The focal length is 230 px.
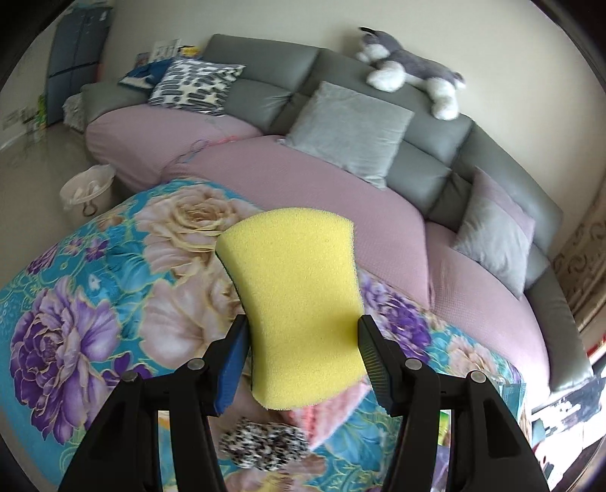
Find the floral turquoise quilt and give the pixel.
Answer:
[95, 303]

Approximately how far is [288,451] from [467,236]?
81.0cm

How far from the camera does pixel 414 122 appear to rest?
757 mm

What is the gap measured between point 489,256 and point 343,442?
776mm

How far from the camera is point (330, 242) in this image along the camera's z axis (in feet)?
0.399

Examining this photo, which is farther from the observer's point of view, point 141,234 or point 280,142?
point 280,142

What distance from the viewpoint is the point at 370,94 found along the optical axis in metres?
0.756

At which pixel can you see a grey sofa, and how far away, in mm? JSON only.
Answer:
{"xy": [266, 68], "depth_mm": 868}

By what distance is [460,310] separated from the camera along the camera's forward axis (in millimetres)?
467

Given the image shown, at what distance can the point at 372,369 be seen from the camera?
86 mm

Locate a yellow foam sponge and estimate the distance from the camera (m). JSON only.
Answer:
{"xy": [295, 303], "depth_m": 0.106}

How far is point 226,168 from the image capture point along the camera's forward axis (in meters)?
0.533

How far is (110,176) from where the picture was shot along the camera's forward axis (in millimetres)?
607

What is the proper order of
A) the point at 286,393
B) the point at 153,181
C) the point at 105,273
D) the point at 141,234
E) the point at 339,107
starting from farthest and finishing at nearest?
the point at 339,107 > the point at 153,181 > the point at 141,234 > the point at 105,273 > the point at 286,393

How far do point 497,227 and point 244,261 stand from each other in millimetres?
907

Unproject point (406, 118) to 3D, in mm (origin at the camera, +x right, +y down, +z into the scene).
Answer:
(415, -566, 734)

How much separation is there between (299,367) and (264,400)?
0.91 inches

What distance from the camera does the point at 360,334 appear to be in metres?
0.107

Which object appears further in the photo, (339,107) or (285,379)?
(339,107)

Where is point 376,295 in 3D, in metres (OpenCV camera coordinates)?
(0.130, 0.061, 0.392)
